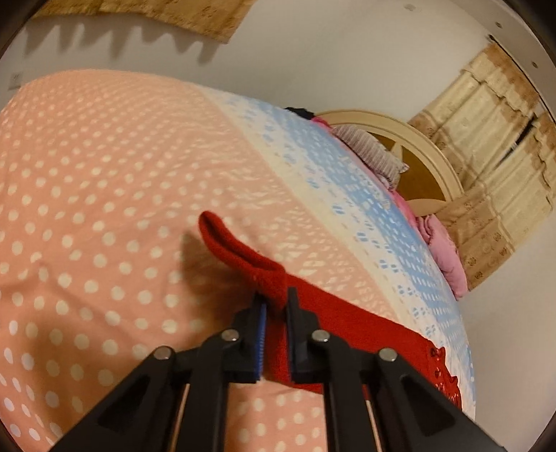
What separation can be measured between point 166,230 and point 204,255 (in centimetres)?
3.7

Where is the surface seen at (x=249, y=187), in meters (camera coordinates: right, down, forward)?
(-0.035, -0.048, 0.264)

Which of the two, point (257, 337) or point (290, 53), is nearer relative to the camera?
point (257, 337)

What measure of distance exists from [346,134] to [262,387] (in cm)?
149.6

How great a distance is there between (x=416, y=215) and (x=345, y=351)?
183.4 centimetres

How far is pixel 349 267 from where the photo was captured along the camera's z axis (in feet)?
0.983

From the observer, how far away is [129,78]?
25.8cm

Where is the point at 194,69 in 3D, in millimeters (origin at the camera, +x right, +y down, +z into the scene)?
(-529, -1019, 1075)

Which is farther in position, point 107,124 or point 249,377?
point 107,124

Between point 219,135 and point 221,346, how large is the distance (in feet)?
1.003

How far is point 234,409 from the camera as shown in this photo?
105mm

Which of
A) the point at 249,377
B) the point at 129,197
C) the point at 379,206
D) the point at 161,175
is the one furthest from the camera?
the point at 379,206

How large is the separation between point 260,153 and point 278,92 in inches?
74.24

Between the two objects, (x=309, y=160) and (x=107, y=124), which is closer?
(x=107, y=124)

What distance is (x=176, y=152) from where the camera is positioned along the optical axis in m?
0.215

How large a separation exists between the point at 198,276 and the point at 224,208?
3.15 inches

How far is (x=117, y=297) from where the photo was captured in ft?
0.347

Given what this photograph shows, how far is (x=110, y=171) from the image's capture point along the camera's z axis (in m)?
0.151

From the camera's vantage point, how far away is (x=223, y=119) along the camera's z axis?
0.358 m

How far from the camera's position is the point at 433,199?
1.423 metres

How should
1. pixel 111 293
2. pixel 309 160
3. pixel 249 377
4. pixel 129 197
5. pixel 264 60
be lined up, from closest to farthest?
pixel 249 377, pixel 111 293, pixel 129 197, pixel 309 160, pixel 264 60

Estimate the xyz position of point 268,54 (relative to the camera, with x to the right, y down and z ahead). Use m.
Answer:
(-0.065, -1.333, 1.321)

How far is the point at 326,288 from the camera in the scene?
0.232 m
